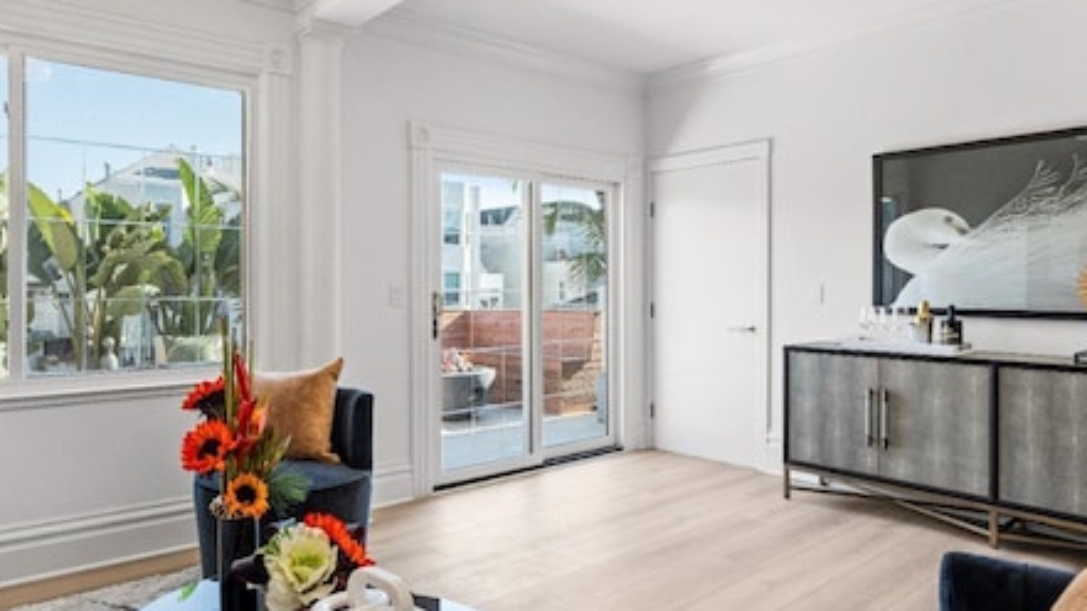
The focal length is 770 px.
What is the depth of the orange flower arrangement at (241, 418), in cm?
162.1
